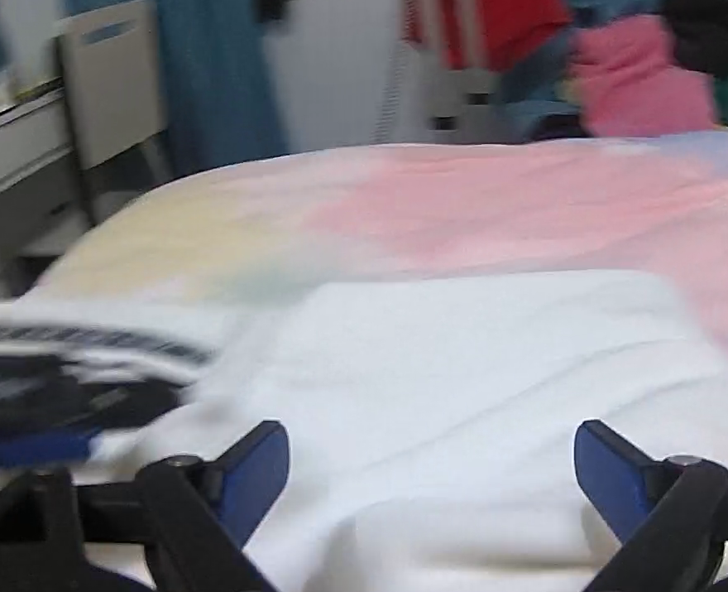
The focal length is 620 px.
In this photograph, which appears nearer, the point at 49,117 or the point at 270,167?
the point at 270,167

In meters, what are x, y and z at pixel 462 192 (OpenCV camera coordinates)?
(0.094, -0.101, 0.591)

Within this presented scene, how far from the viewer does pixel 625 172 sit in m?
0.552

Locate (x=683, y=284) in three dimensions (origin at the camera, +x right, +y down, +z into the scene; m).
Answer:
(0.228, -0.008, 0.401)

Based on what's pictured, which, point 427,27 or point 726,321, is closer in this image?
point 726,321

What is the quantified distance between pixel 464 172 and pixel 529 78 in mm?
986

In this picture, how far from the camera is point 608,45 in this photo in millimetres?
1301

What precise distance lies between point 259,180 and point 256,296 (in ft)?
0.737

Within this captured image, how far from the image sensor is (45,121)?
145.0cm

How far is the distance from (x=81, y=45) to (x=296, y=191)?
3.186 feet

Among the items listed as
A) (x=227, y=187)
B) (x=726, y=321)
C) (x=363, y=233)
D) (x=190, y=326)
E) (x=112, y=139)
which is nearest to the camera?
(x=726, y=321)

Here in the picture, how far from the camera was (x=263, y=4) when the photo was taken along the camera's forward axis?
1.805m

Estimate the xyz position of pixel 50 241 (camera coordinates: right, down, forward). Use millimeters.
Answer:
(-904, -153, 1608)

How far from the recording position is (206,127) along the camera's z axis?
1981 mm

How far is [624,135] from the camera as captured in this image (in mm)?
1201

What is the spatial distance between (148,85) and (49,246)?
1.687 ft

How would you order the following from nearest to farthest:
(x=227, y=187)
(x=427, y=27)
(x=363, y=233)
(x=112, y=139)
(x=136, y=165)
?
(x=363, y=233)
(x=227, y=187)
(x=427, y=27)
(x=112, y=139)
(x=136, y=165)

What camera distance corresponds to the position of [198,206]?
2.236 ft

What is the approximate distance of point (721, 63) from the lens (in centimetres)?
114.0

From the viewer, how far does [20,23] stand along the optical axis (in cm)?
170.2

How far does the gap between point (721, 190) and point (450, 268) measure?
267 mm

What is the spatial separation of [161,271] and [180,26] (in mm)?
1566

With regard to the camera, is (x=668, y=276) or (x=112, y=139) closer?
(x=668, y=276)
